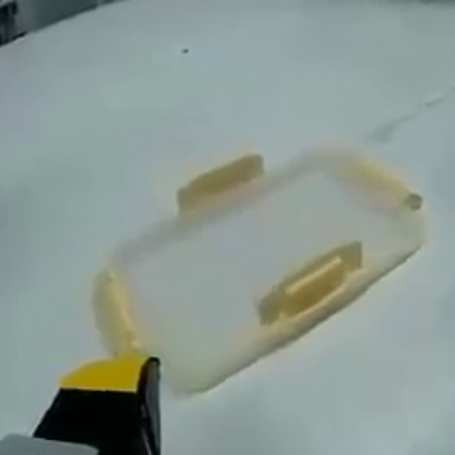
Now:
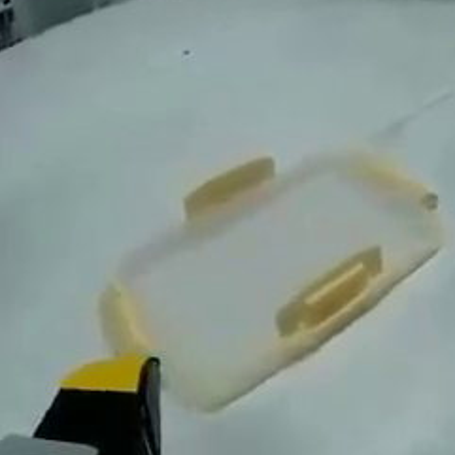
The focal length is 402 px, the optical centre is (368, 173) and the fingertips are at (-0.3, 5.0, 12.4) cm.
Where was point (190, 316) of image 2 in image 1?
[180, 305]
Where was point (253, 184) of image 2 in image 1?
[243, 180]
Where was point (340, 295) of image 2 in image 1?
[318, 287]
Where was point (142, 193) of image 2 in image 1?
[138, 186]
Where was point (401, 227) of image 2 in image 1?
[383, 225]
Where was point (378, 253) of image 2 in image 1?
[358, 249]
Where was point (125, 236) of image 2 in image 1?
[120, 228]
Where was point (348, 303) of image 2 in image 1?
[327, 295]
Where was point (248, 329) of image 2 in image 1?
[235, 320]
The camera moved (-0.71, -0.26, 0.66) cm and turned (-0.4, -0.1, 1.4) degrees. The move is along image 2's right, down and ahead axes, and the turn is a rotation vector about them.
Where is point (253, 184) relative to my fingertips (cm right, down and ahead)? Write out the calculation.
Match in image 1: (243, 180)
Lens distortion: small
With the camera's turn undone = (243, 180) rotated by (0.4, 0.1, -1.4) degrees = (244, 180)
Shift in x = 244 - 253 = -9 px, too small to triangulate
Depth by eye ≈ 24.0 cm
Right of the camera ≈ -7.1 cm
Down from the camera ≈ 0.7 cm
From the fingertips = (right, down, depth) - fingertips = (-7.1, 0.7, 24.0) - (-0.3, 5.0, 12.4) = (-6.8, -4.3, 11.6) cm
Would the fingertips close on that exact spot? no
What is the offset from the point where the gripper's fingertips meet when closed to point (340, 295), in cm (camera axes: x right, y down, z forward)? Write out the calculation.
Match in image 1: (318, 287)
Lens distortion: too large to triangulate
Depth by eye ≈ 17.4 cm
Right of the camera ≈ -1.3 cm
Down from the camera ≈ 5.5 cm
From the fingertips = (right, down, depth) - fingertips = (-1.3, 5.5, 17.4) - (-0.3, 5.0, 12.4) = (-1.0, 0.5, 5.0) cm
Would the fingertips close on that exact spot? no
